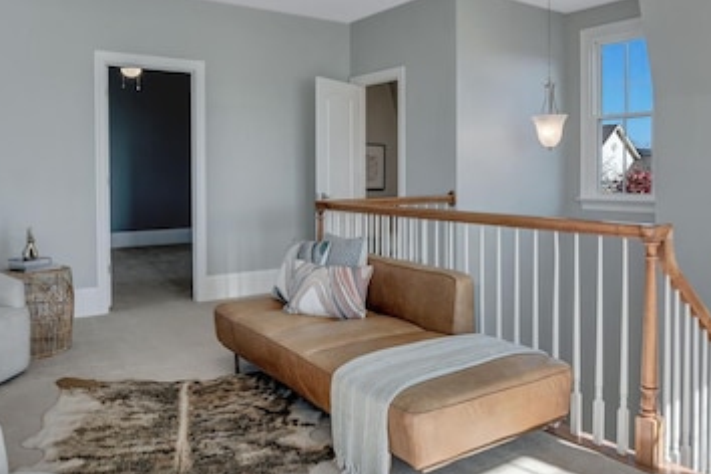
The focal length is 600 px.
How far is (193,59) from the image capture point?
5.41 meters

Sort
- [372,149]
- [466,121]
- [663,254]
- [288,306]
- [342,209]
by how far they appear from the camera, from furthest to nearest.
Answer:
1. [372,149]
2. [466,121]
3. [342,209]
4. [288,306]
5. [663,254]

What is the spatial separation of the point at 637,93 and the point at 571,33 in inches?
36.6

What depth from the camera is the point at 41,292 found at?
410 centimetres

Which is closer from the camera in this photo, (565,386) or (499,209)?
(565,386)

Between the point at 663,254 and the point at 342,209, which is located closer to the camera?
the point at 663,254

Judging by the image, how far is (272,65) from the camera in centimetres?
585

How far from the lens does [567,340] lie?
5.58 meters

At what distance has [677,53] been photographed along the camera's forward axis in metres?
4.46

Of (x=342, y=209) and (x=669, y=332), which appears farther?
(x=342, y=209)

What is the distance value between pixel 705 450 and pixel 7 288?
3.99 m

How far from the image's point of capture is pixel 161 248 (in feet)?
31.2

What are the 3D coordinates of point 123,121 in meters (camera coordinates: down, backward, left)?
(-1.82, -9.21, 3.60)

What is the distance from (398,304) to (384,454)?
1.11 m

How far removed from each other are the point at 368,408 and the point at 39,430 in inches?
64.8

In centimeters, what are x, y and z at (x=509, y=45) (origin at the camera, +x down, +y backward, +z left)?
(-183, -551, -146)

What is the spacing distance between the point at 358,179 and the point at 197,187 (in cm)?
165

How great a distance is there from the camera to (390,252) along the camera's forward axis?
433cm

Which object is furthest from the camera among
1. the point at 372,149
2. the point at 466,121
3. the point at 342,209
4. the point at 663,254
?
the point at 372,149

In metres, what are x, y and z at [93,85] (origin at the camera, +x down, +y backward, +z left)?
(-1.29, -4.96, 2.21)

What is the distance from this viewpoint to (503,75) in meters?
5.50

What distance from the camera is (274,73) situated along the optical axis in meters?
5.87

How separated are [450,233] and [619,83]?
3.01 m
